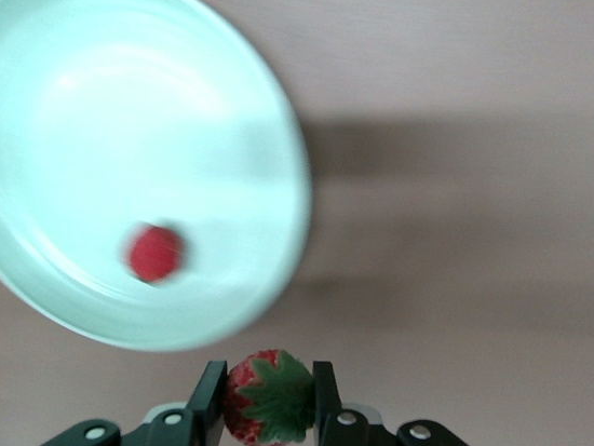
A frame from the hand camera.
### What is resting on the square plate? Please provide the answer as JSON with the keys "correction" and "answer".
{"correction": "The plate is round, not square.", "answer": "A red, strawberry-like fruit is resting on it."}

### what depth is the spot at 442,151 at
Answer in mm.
around 205 millimeters

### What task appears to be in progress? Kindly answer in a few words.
Placing strawberries on a plate.

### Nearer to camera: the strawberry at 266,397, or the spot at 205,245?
the strawberry at 266,397

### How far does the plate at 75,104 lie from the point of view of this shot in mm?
around 218 millimeters

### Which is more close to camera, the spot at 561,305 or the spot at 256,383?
the spot at 256,383

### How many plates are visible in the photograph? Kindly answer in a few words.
One plate.

